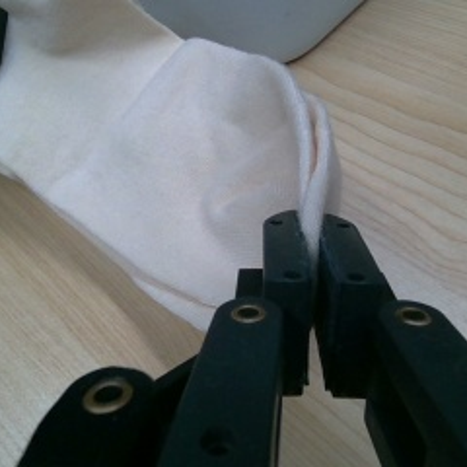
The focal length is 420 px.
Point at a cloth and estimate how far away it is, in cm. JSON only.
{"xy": [162, 131], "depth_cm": 13.4}
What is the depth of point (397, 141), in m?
0.178
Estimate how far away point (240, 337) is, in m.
0.065
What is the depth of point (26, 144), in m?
0.148
